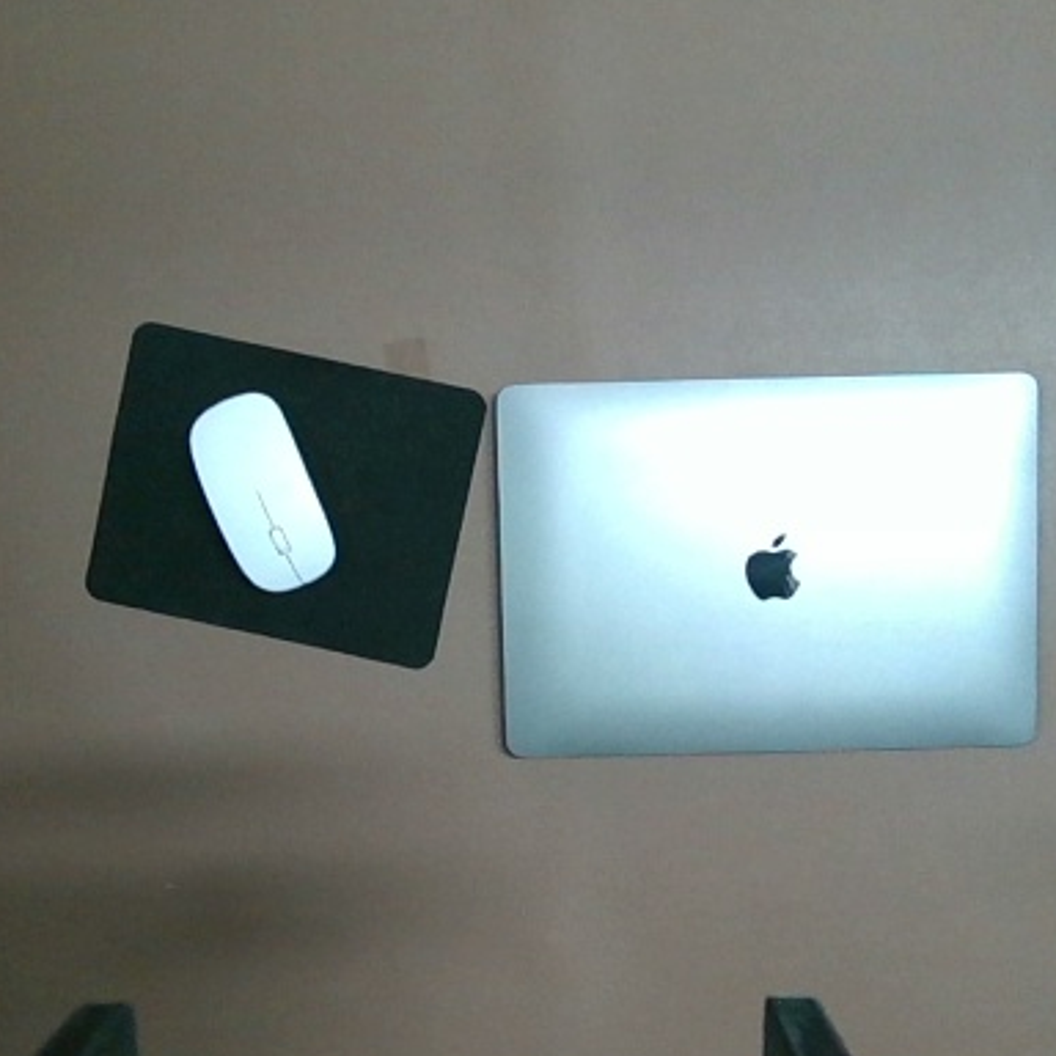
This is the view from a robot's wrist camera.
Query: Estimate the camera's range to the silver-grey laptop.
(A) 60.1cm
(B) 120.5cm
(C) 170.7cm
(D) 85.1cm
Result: (A)
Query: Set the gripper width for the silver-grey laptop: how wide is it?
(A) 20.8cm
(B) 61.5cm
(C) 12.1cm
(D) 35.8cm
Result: (A)
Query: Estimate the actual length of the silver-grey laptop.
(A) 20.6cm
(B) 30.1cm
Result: (B)
